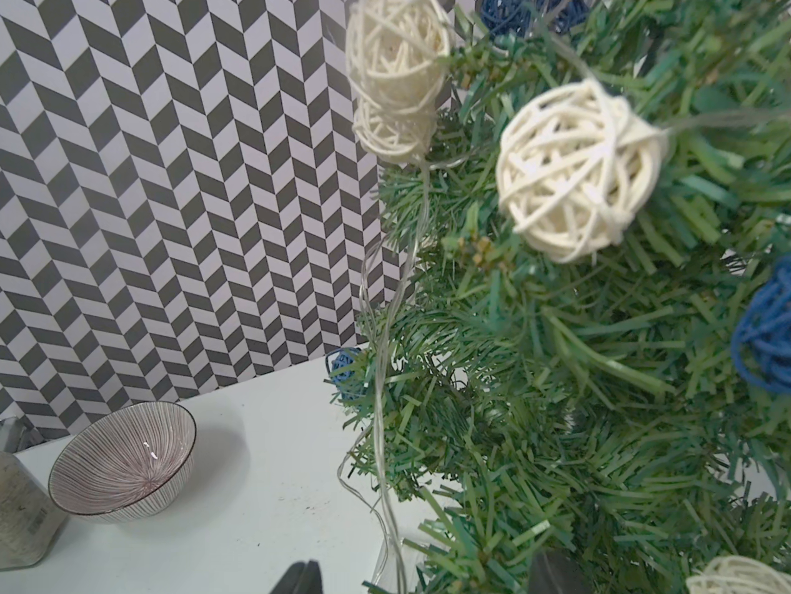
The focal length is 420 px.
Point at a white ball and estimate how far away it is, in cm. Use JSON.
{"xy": [583, 153], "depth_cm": 7.7}
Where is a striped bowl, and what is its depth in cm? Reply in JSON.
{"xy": [120, 469], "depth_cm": 39.6}
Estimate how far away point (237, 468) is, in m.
0.427
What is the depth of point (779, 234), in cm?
9.6
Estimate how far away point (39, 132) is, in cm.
35.9
